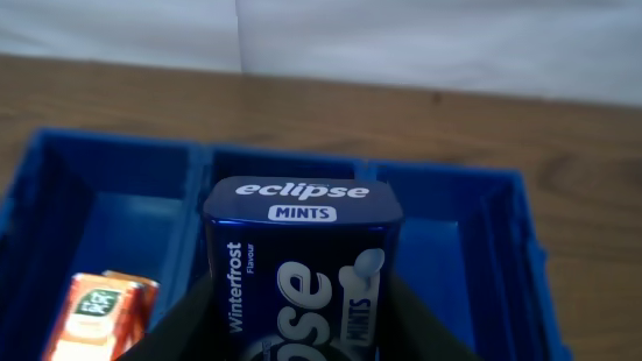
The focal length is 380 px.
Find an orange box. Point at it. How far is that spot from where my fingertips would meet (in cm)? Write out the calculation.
Where the fingertips would meet: at (311, 272), depth ≈ 9.9 cm
Orange box: at (96, 332), depth ≈ 20.0 cm
Forward = object depth − fingertip depth = 20.0 − 9.9 = 10.1 cm
Right of the fingertips ≈ -11.4 cm
Down from the fingertips ≈ 6.3 cm
Distance = √(forward² + right² + down²) = √(10.1² + (-11.4)² + 6.3²) = 16.5 cm
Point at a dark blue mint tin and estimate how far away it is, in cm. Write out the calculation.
Position in the image: (303, 232)
Opposite edges: (211, 269), (390, 269)
Span in the image = 390 − 211 = 179 px
Physical span ≈ 3.2 cm
Distance = focal length × physical span / span in the image = 380 × 3.2 / 179 = 6.8 cm
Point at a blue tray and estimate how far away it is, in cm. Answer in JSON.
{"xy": [108, 191], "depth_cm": 27.6}
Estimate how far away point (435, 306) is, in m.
0.266
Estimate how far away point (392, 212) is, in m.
0.067
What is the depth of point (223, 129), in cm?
32.8
